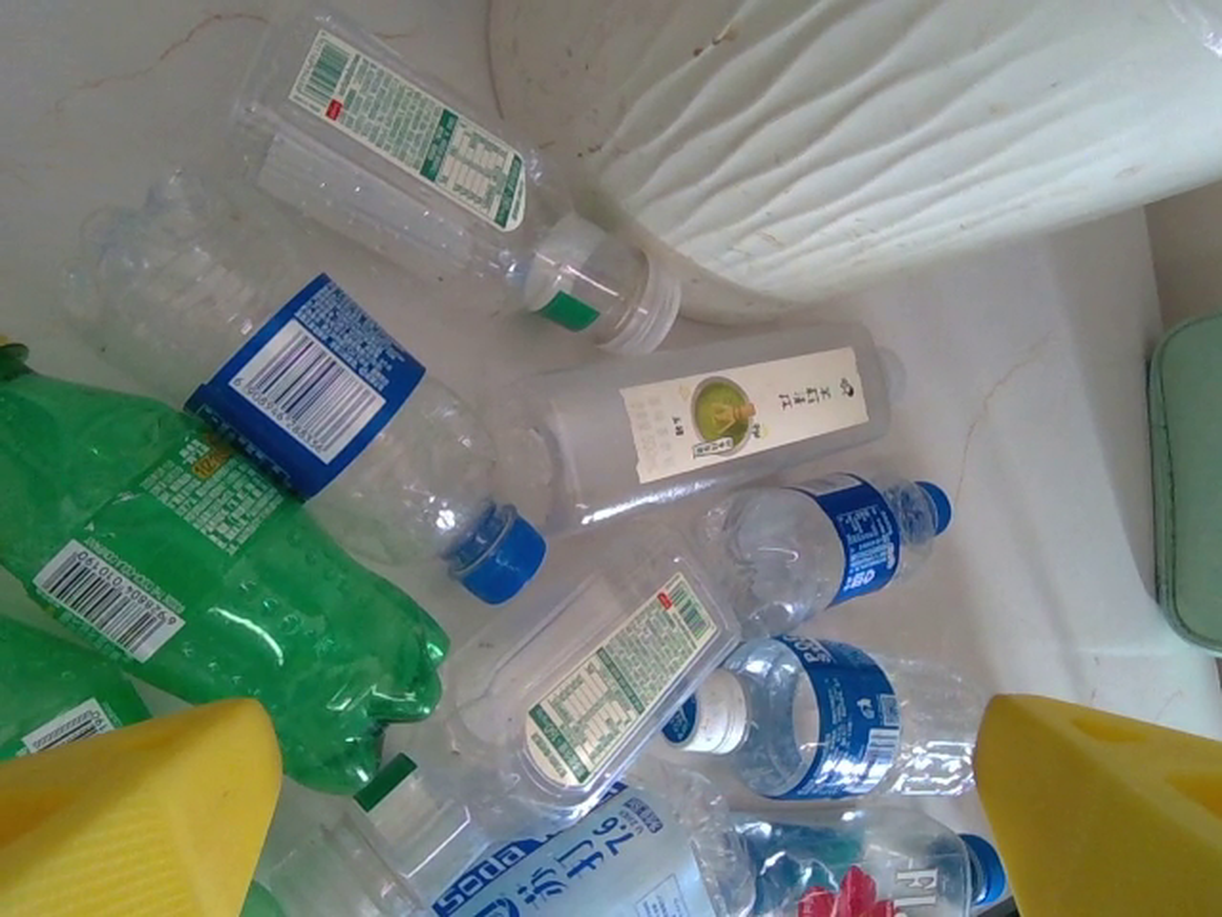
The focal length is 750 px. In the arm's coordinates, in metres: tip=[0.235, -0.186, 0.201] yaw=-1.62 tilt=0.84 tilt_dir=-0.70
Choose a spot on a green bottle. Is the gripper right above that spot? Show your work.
Green bottle: pixel (191, 554)
Going straight down, the gripper lands at: (358, 667)
Error right in the image ~ -0.041 m
Error up in the image ~ 0.029 m
Image right, in the arm's axes = (cos(yaw), sin(yaw)) = (cos(-1.62), sin(-1.62)) = (-0.049, -0.999)
Image up, in the arm's axes = (-sin(yaw), cos(yaw)) = (0.999, -0.049)
Move = error right * image right + error up * image up = -0.041 * (-0.049, -0.999) + 0.029 * (0.999, -0.049) = (0.031, 0.040) m
Goal = tip + move = (0.235, -0.186) + (0.031, 0.040) = (0.266, -0.146) m
Length of the move = sqrt(0.031**2 + 0.040**2) = 0.051 m
Lined up (within 0.02 m)? 0.051 >= 0.02, so no
